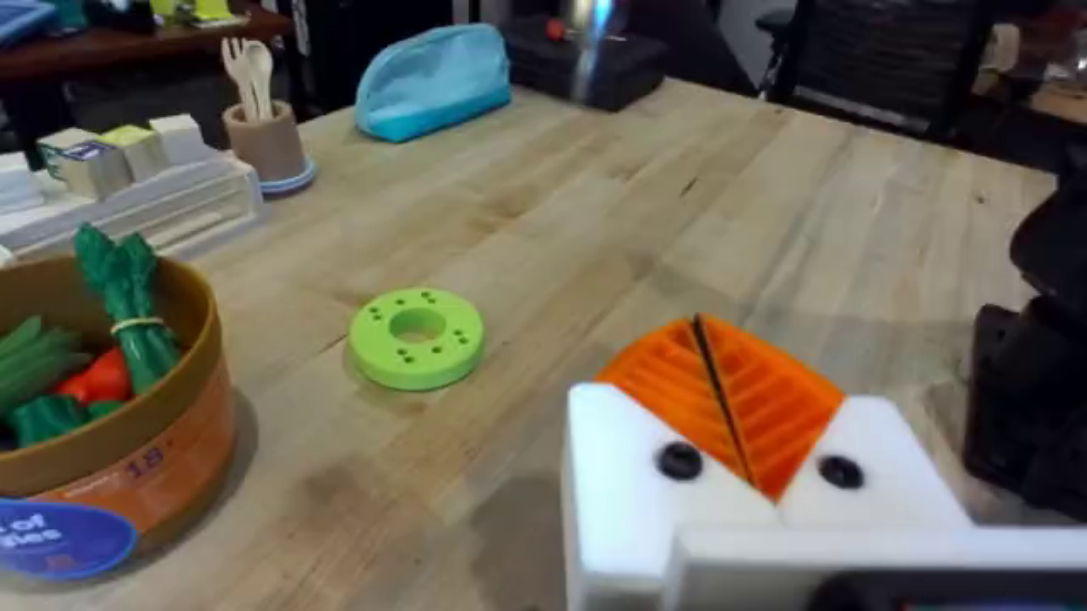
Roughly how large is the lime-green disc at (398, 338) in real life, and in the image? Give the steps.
Real span ≈ 8.7 cm
Edges: (349, 338), (483, 338)
Span in pixels = 483 - 349 = 134 px
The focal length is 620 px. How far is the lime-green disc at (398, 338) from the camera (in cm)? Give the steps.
Depth = focal length * real span / span in pixels = 620 * 8.7 / 134 = 40.3 cm
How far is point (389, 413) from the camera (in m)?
0.376
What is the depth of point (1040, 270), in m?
0.337
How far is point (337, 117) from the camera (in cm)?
73.3
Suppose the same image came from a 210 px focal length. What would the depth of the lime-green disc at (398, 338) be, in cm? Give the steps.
Depth = focal length * real span / span in pixels = 210 * 8.7 / 134 = 13.6 cm
